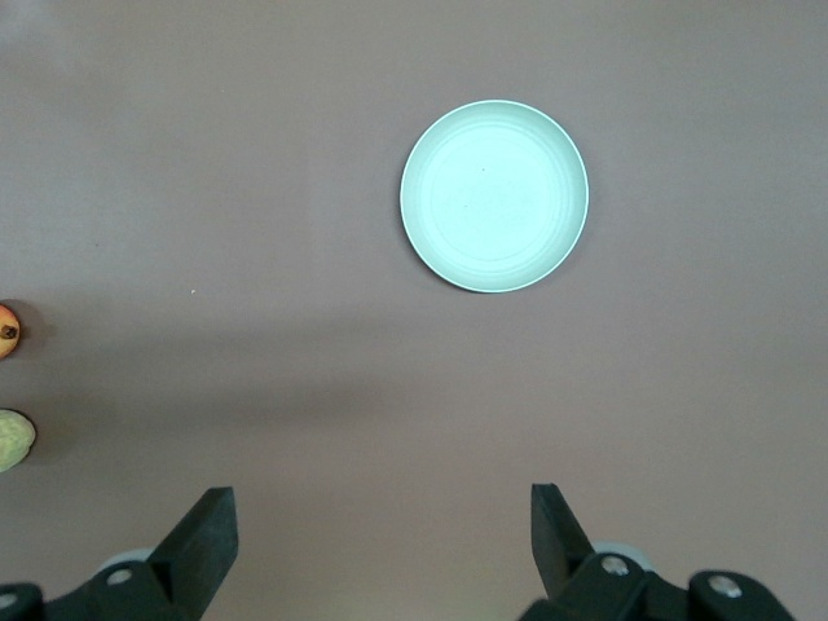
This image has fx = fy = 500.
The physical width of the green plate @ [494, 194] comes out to 23.2 cm.
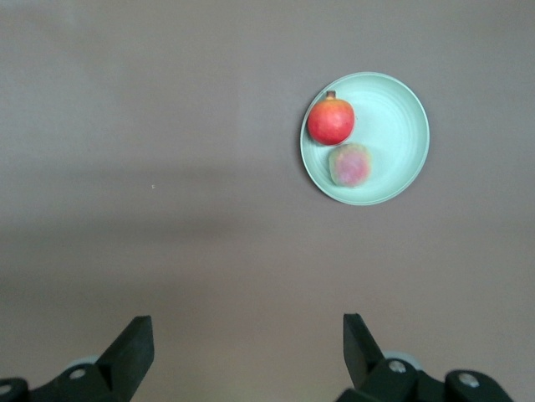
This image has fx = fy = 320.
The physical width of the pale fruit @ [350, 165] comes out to 6.8 cm.
